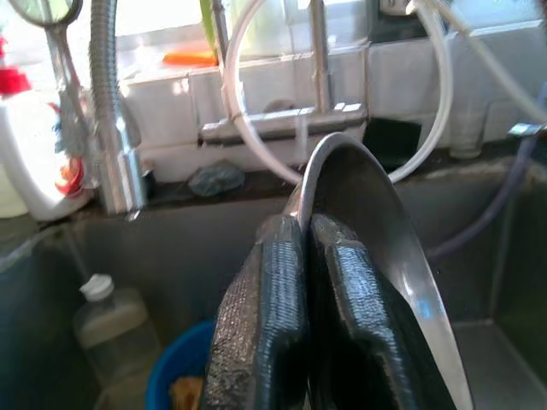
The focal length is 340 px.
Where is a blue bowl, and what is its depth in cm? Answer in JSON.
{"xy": [185, 358], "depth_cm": 42.6}
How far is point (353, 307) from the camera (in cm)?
6.1
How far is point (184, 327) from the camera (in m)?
0.459
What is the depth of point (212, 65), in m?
0.398
